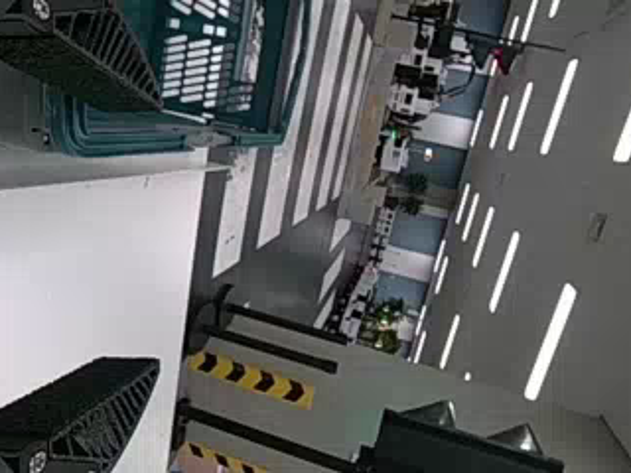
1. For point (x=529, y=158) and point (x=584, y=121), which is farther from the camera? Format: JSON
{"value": "point (x=529, y=158)"}
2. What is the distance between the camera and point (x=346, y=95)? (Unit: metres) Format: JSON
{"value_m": 5.1}
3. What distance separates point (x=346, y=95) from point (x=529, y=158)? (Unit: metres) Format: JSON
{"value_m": 3.4}
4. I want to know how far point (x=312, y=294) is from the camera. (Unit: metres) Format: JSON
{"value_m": 6.5}
